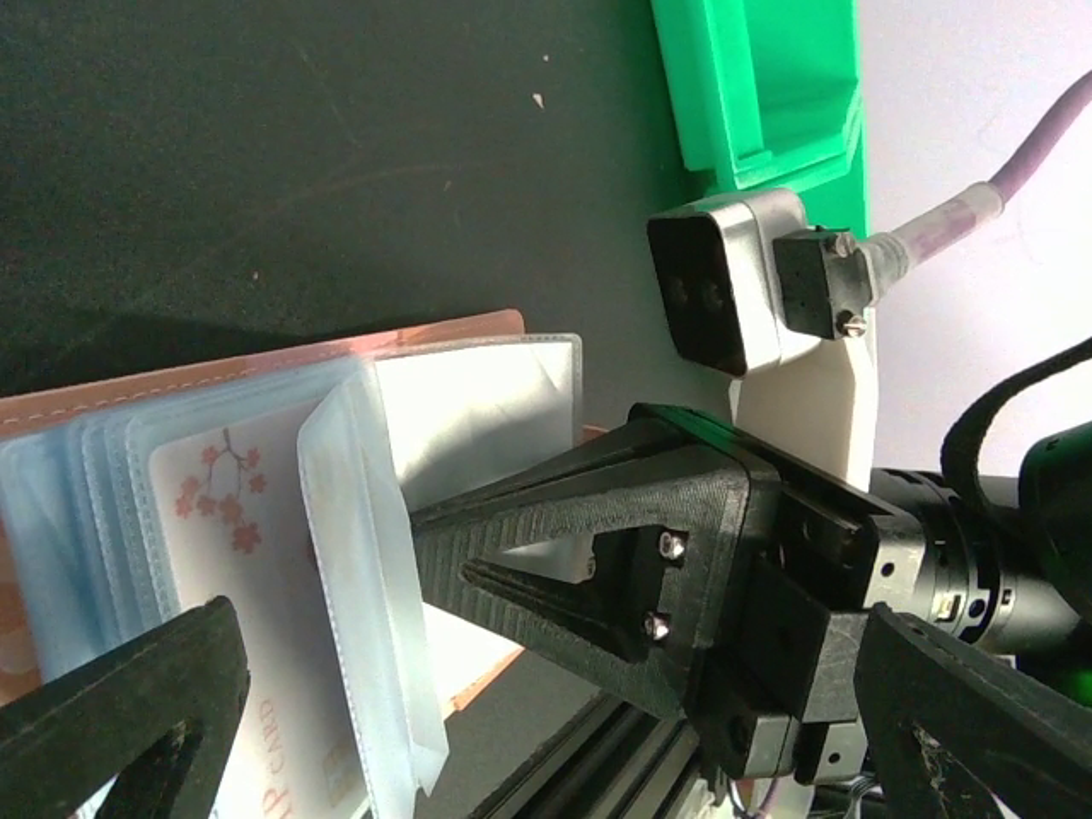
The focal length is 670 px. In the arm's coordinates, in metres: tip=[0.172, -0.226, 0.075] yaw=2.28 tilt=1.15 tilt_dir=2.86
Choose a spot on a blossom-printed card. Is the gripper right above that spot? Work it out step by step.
Blossom-printed card: pixel (226, 485)
Going straight down, the gripper lands at: (346, 613)
Offset right in the picture ≈ -0.018 m
Offset up in the picture ≈ 0.022 m
Picture right, in the arm's axes = (cos(yaw), sin(yaw)) = (cos(2.28), sin(2.28)) = (-0.651, 0.759)
Picture up, in the arm's axes = (-sin(yaw), cos(yaw)) = (-0.759, -0.651)
Move = offset right * picture right + offset up * picture up = -0.018 * (-0.651, 0.759) + 0.022 * (-0.759, -0.651) = (-0.005, -0.028) m
New position = tip + move = (0.172, -0.226) + (-0.005, -0.028) = (0.167, -0.254) m
Distance to move = sqrt((-0.005)^2 + (-0.028)^2) = 0.028 m
Lined up (within 0.02 m)? 0.028 >= 0.02, so no
